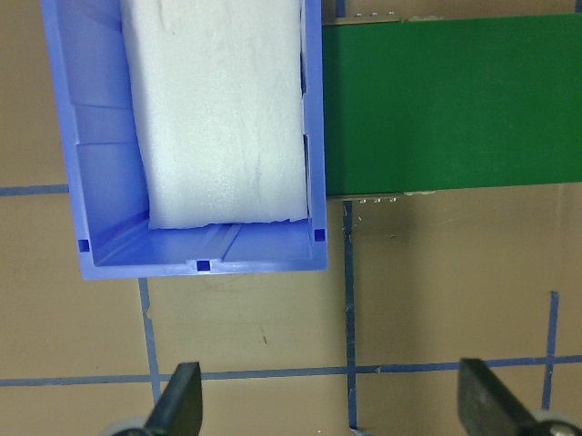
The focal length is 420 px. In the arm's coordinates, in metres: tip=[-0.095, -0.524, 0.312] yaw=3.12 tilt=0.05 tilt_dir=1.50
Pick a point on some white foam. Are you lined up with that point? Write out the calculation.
White foam: pixel (215, 70)
Where the gripper would land: (311, 254)
Offset right in the picture ≈ -0.088 m
Offset up in the picture ≈ 0.161 m
Picture right, in the arm's axes = (cos(yaw), sin(yaw)) = (cos(3.12), sin(3.12)) = (-1.000, 0.022)
Picture up, in the arm's axes = (-sin(yaw), cos(yaw)) = (-0.022, -1.000)
Move = offset right × picture right + offset up × picture up = -0.088 × (-1.000, 0.022) + 0.161 × (-0.022, -1.000) = (0.084, -0.163) m
New position = tip + move = (-0.095, -0.524) + (0.084, -0.163) = (-0.011, -0.687) m
Distance to move = √(0.084² + (-0.163)²) = 0.183 m
Lined up (within 0.02 m)? 0.183 ≥ 0.02, so no
